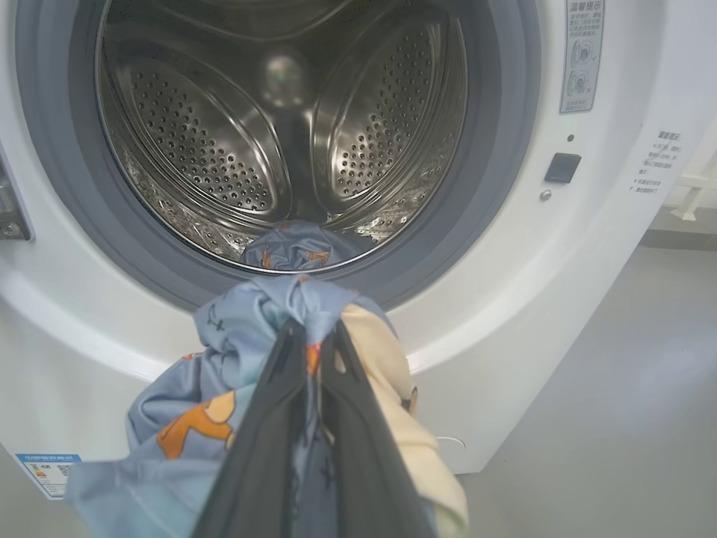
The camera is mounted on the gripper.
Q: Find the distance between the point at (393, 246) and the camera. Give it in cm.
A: Around 33.8 centimeters.
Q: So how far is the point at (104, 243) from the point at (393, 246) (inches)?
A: Looks like 9.1 inches.
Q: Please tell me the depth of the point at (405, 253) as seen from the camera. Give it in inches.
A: Maybe 12.8 inches.
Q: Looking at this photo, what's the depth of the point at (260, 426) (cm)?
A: Close to 6.4 centimeters.
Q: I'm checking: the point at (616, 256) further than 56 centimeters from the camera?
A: no
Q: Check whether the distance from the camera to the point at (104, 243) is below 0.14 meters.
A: no
